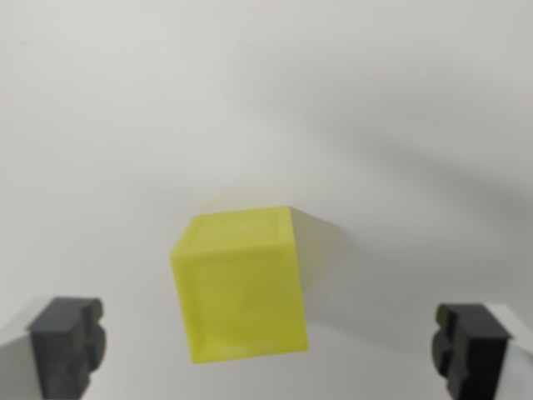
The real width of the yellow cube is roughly 5.2 cm.
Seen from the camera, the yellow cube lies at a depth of 17.9 cm.
